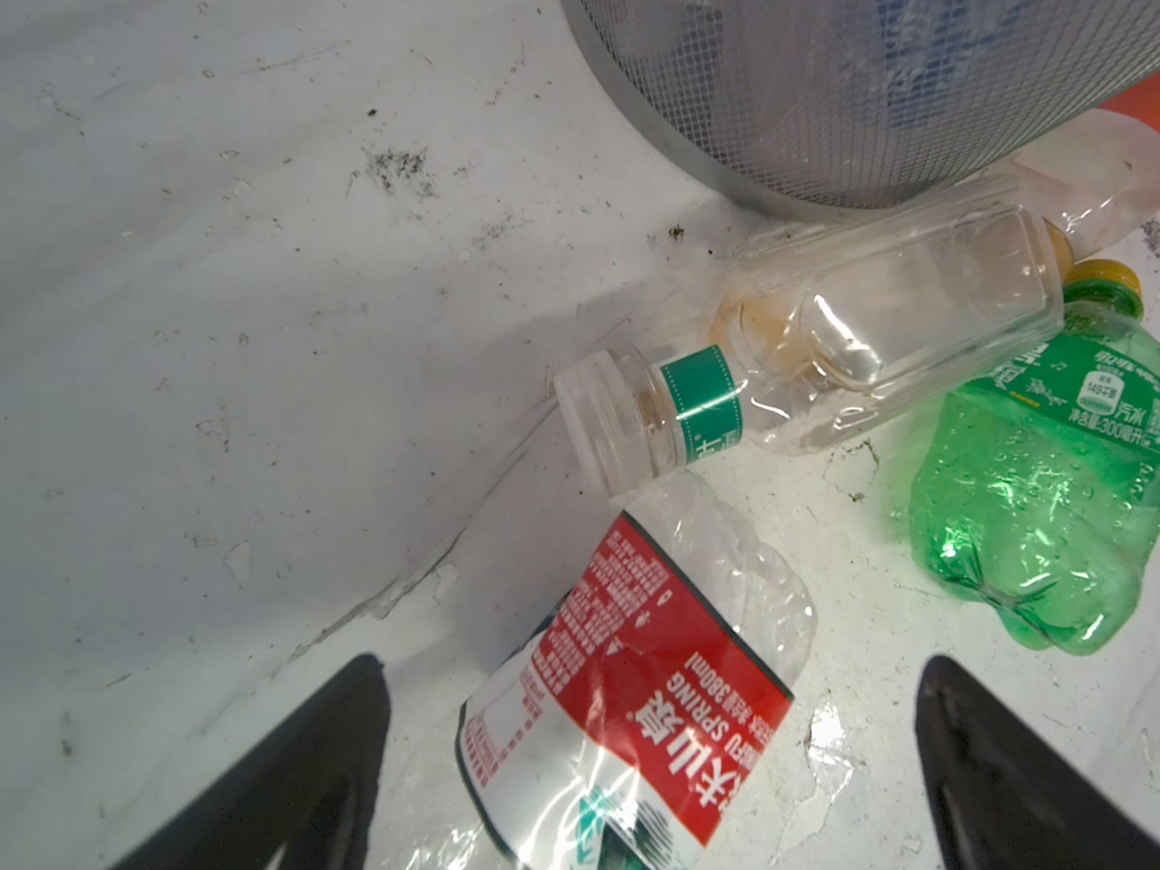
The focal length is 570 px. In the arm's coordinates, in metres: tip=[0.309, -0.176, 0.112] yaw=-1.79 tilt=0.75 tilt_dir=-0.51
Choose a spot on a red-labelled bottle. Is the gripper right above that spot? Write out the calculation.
Red-labelled bottle: at (650, 692)
Spot straight below the gripper: (606, 643)
Gap right in the picture ≈ 0.010 m
Gap up in the picture ≈ -0.010 m
Picture right, in the arm's axes = (cos(yaw), sin(yaw)) = (cos(-1.79), sin(-1.79)) = (-0.217, -0.976)
Picture up, in the arm's axes = (-sin(yaw), cos(yaw)) = (0.976, -0.217)
Move = gap right × picture right + gap up × picture up = 0.010 × (-0.217, -0.976) + (-0.010) × (0.976, -0.217) = (-0.012, -0.008) m
Goal = tip + move = (0.309, -0.176) + (-0.012, -0.008) = (0.297, -0.184) m
Distance to move = √((-0.012)² + (-0.008)²) = 0.014 m
Lined up (within 0.02 m)? 0.014 < 0.02, so yes
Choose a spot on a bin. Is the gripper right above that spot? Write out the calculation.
Bin: at (695, 42)
Spot straight below the gripper: (606, 643)
Gap right in the picture ≈ 0.023 m
Gap up in the picture ≈ 0.156 m
Picture right, in the arm's axes = (cos(yaw), sin(yaw)) = (cos(-1.79), sin(-1.79)) = (-0.217, -0.976)
Picture up, in the arm's axes = (-sin(yaw), cos(yaw)) = (0.976, -0.217)
Move = gap right × picture right + gap up × picture up = 0.023 × (-0.217, -0.976) + 0.156 × (0.976, -0.217) = (0.147, -0.056) m
Goal = tip + move = (0.309, -0.176) + (0.147, -0.056) = (0.456, -0.232) m
Distance to move = √(0.147² + (-0.056)²) = 0.157 m
Lined up (within 0.02 m)? 0.157 ≥ 0.02, so no
